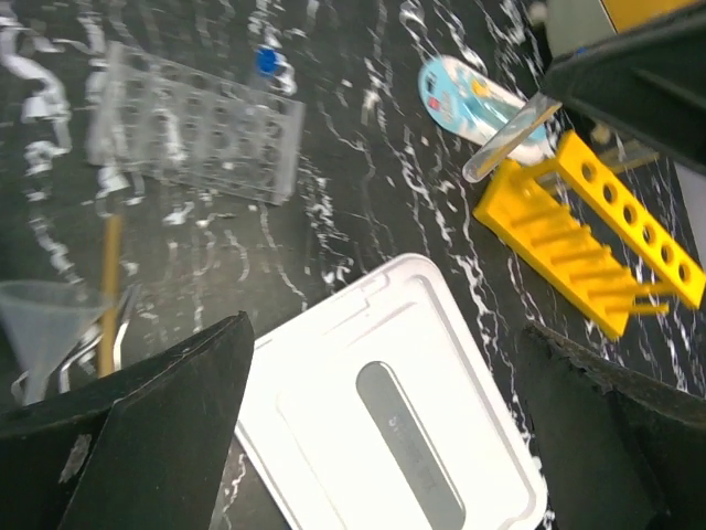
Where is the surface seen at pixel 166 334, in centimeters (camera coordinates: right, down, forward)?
(-13.0, 4.8, 34.4)

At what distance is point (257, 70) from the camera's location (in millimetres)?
397

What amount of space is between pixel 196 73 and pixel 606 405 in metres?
0.378

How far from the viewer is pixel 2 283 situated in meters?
0.308

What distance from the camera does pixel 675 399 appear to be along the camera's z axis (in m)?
0.081

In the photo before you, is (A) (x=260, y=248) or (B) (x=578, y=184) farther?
(B) (x=578, y=184)

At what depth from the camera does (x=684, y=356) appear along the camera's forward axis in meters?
0.586

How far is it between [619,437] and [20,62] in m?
0.401

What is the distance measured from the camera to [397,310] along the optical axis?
40.7 cm

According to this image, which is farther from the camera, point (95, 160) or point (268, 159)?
point (268, 159)

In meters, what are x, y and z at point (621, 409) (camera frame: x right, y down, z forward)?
(0.047, 0.025, 0.079)

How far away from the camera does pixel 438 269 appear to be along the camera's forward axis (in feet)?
1.410

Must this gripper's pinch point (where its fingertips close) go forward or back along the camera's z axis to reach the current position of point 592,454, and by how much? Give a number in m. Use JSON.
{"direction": "back", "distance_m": 0.059}

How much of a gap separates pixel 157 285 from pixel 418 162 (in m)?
0.252

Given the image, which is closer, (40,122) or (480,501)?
(40,122)

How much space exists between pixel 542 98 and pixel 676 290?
1.151ft

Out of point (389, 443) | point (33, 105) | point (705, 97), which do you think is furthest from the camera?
point (389, 443)

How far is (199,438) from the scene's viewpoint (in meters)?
0.112

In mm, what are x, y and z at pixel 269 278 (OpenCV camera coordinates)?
(-64, 11, 379)

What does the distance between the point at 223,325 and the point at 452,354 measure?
32.3 cm

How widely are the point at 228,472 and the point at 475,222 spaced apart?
1.021ft

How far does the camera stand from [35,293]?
31.0 cm

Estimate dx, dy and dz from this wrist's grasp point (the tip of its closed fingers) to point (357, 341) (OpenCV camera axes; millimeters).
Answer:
(-4, 43, 238)

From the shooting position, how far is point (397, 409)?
393 millimetres

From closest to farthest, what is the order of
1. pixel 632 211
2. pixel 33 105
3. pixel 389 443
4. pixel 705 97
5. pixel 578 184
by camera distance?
pixel 705 97, pixel 33 105, pixel 389 443, pixel 578 184, pixel 632 211

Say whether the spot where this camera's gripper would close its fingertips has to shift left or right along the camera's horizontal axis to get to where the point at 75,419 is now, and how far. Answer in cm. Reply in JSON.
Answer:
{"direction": "left", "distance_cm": 5.0}

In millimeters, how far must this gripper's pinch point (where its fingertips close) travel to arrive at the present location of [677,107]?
155
